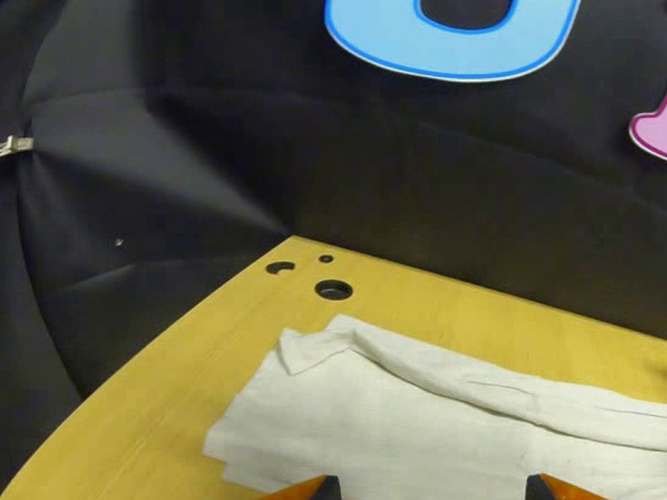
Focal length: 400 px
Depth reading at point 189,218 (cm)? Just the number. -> 66.2
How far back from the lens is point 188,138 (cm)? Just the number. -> 59.6
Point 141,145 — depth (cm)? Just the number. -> 58.2
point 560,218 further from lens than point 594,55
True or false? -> true
